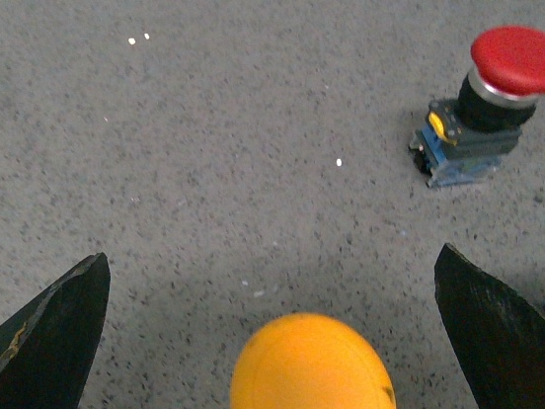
By the rule that equal-sized things look smaller with distance, which of two equal-sized objects at these positions would seem smallest, the yellow cap seen at (306, 362) or the red cap seen at (508, 52)?
Answer:
the red cap
Put a dot at the midpoint of the yellow cap seen at (306, 362) and the red cap seen at (508, 52): is the yellow cap seen at (306, 362) to the dot's right or left?
Answer:
left
Between the claim that the yellow cap seen at (306, 362) is further left than the red cap seen at (508, 52) and the claim that the red cap seen at (508, 52) is further left than the yellow cap seen at (306, 362), which is correct, the first claim or the second claim?
Answer:
the first claim
Which has less clearance from the photo's bottom edge, the yellow cap seen at (306, 362) or the red cap seen at (508, 52)?
Answer:
the yellow cap
With scissors working up from the picture's bottom, which of the yellow cap seen at (306, 362) or the red cap seen at (508, 52) do they reach first?
Answer:
the yellow cap
